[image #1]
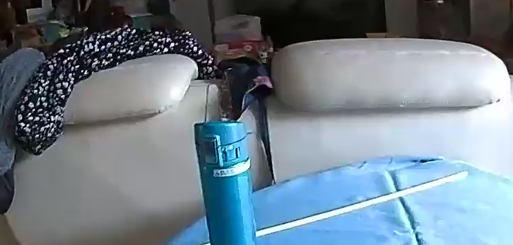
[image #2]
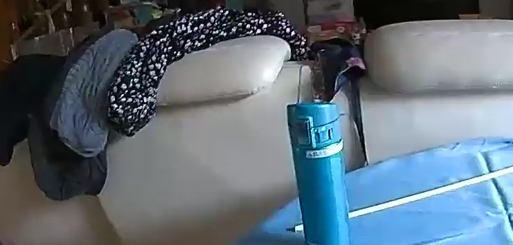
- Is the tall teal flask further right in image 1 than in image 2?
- No.
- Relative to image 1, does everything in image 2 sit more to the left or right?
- Right.
